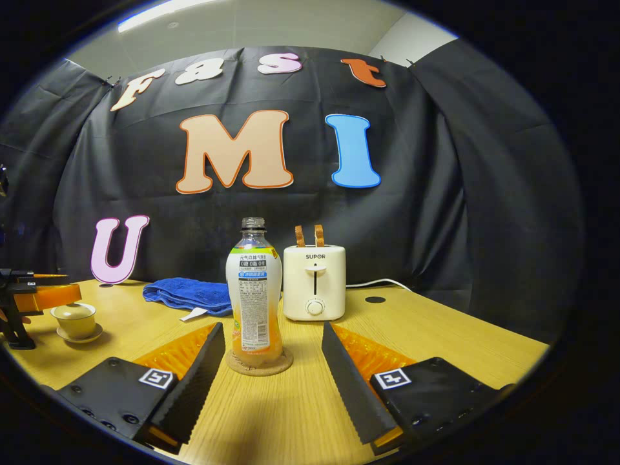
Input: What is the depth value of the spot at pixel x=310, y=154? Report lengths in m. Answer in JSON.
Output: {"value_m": 0.638}
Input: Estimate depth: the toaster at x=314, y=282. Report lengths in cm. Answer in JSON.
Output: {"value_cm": 40.0}
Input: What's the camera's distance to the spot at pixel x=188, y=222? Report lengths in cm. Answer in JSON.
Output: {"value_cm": 61.9}
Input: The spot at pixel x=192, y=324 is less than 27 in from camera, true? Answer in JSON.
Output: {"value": true}
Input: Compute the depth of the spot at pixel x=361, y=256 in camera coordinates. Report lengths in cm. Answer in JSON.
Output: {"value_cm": 66.8}
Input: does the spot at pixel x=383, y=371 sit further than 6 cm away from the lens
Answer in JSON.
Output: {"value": true}
